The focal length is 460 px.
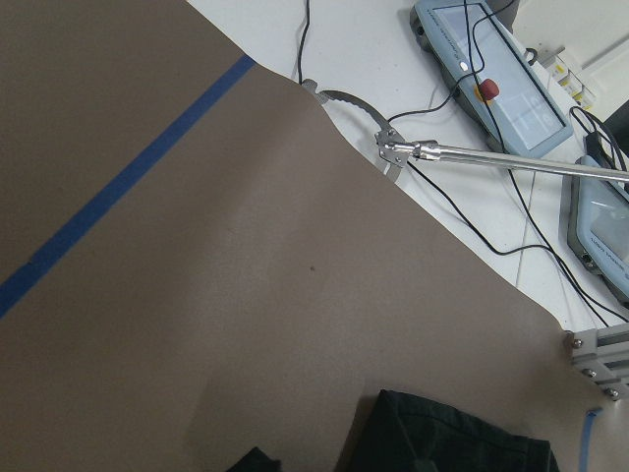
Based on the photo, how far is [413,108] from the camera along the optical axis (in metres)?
0.621

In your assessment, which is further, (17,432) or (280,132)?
(280,132)

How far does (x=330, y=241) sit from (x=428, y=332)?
9.8cm

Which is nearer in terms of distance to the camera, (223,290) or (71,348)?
(71,348)

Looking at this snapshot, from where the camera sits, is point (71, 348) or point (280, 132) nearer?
point (71, 348)

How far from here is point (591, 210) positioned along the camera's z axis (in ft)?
2.368

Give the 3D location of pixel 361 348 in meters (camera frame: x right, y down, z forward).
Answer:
(0.030, 0.071, 0.294)

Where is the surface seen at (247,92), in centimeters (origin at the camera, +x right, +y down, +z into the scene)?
(-4.8, -10.4, 32.6)

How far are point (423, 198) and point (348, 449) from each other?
0.357 meters

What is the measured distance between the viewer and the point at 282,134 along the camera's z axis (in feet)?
1.078

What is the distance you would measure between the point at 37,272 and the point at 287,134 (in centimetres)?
18.5

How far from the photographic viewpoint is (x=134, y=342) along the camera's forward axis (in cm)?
22.5

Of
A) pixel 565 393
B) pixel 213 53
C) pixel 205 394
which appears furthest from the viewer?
pixel 565 393

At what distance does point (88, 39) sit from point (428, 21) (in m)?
0.537

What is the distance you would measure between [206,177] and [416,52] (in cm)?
51.2

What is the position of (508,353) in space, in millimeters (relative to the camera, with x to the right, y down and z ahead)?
(155, 92, 366)

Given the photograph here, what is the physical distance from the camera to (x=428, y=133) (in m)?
0.616

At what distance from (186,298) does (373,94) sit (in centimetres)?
42.8

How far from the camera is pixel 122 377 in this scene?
0.710 feet

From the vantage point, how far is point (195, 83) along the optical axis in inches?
12.01

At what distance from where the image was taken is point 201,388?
0.233 m

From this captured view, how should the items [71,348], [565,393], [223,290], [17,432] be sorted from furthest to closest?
[565,393], [223,290], [71,348], [17,432]

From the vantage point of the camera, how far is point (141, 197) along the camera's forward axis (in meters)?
0.255
